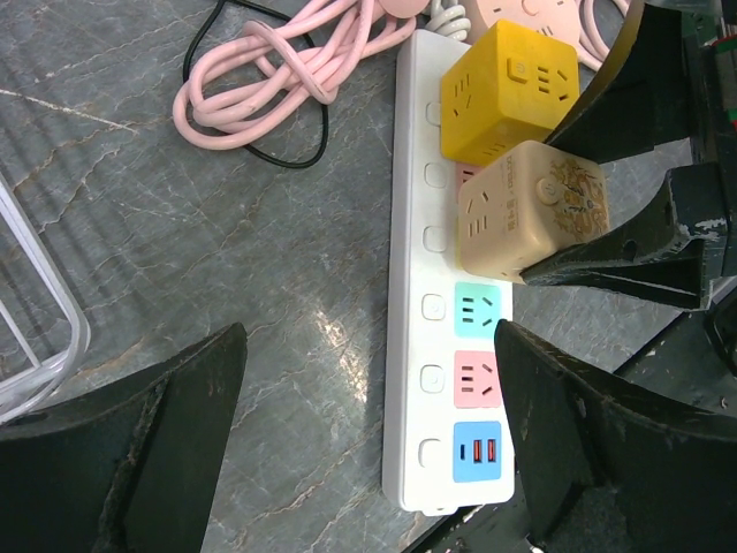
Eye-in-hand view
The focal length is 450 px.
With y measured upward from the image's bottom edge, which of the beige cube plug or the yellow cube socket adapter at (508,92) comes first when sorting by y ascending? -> the beige cube plug
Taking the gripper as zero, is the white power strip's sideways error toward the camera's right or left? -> right
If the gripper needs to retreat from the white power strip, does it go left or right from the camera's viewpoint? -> left
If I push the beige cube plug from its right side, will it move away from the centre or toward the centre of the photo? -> toward the centre
